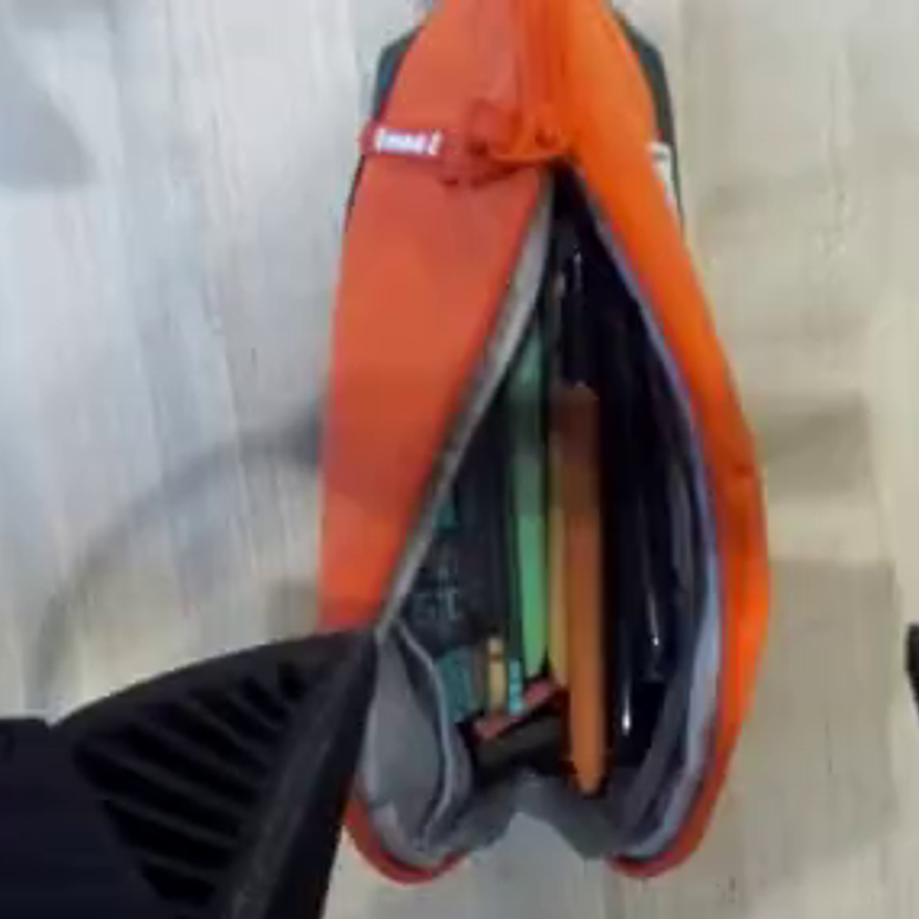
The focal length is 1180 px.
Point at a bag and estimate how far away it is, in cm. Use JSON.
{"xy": [543, 559], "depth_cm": 31.5}
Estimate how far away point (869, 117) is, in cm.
33.9
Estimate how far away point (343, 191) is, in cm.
32.7
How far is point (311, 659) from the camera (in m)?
0.169
